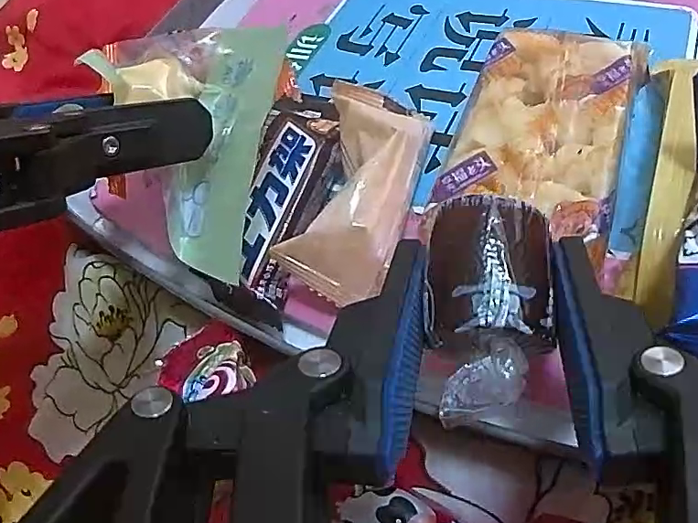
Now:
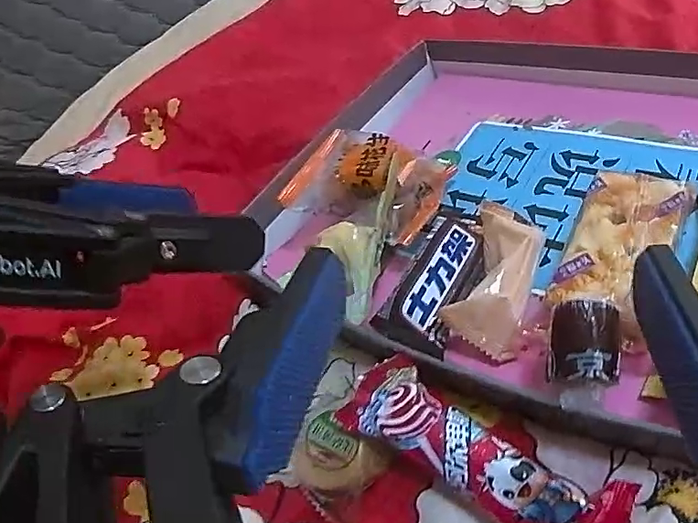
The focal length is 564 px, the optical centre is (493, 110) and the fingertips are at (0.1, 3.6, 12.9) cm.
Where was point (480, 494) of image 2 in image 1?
out of view
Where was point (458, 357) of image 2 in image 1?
[306, 312]
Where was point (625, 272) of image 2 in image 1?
[544, 183]
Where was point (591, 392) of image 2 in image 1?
[503, 363]
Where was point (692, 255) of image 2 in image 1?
[647, 154]
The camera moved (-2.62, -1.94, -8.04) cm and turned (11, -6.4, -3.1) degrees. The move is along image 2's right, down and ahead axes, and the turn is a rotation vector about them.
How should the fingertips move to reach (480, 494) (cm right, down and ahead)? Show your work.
In image 1: out of view, so can't triangulate
Estimated depth ≈ 15.9 cm
Right of the camera ≈ -0.4 cm
Down from the camera ≈ 13.0 cm
From the fingertips = (right, down, depth) - fingertips = (-0.4, 13.0, 15.9) - (0.1, 3.6, 12.9) = (-0.5, 9.4, 3.0) cm
Is that point where the fingertips would close? no
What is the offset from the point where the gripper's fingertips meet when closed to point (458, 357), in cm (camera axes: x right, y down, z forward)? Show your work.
In image 1: (306, 312)
Lens distortion: too large to triangulate
Estimated depth ≈ 22.6 cm
Right of the camera ≈ -1.5 cm
Down from the camera ≈ 10.7 cm
From the fingertips = (right, down, depth) - fingertips = (-1.5, 10.7, 22.6) - (0.1, 3.6, 12.9) = (-1.6, 7.1, 9.7) cm
Is that point where the fingertips would close? no
